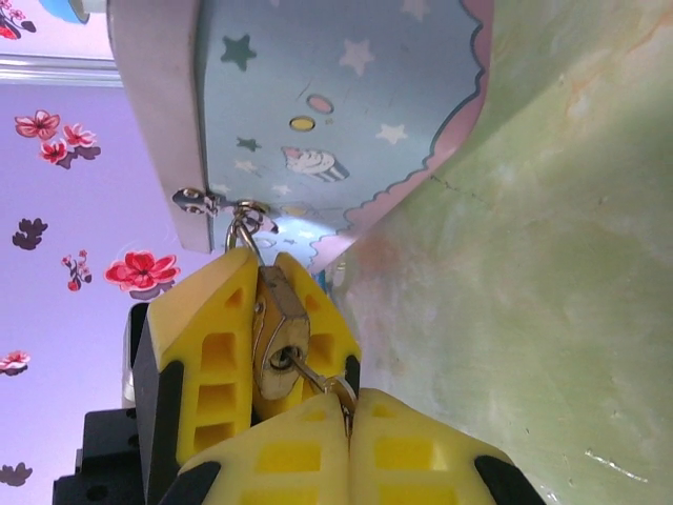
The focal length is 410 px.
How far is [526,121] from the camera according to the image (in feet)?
0.408

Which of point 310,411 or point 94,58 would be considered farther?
point 94,58

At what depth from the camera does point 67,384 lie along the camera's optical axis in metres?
0.647

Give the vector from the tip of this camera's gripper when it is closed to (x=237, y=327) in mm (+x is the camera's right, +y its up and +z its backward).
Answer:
(-30, 16, -19)

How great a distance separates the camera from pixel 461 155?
0.158 meters

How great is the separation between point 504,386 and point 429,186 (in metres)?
0.088

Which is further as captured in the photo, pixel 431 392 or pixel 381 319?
pixel 381 319

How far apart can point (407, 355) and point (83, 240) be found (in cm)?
68.6

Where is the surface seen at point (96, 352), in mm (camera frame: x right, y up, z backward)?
(-400, -164, -667)

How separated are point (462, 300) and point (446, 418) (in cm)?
5.9

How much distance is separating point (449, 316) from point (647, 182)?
0.320ft

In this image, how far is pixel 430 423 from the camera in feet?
0.244

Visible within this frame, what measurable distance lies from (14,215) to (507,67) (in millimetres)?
821

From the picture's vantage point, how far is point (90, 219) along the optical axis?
71.4 centimetres

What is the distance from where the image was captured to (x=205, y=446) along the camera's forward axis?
108 millimetres

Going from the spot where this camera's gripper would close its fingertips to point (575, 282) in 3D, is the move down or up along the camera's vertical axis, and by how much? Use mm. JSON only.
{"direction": "up", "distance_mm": 28}

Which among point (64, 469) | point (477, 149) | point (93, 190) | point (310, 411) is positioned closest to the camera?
point (310, 411)

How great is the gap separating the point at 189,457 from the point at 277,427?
0.143ft

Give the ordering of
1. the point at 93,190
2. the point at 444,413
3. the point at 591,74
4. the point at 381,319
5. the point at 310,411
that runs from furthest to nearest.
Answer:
the point at 93,190, the point at 381,319, the point at 444,413, the point at 591,74, the point at 310,411

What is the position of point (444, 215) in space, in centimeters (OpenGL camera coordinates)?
(4.4, 1.6, -17.3)

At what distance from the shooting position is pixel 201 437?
0.108 meters

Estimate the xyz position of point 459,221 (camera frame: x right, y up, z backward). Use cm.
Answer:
(4.8, 1.3, -16.3)

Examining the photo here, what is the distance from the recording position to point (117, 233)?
719mm

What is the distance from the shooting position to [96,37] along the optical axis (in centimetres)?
69.9

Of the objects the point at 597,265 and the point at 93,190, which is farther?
the point at 93,190

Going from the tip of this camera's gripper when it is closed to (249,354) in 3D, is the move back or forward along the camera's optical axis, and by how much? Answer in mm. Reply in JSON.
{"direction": "forward", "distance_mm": 20}

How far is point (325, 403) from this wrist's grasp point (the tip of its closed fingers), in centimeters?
1.1
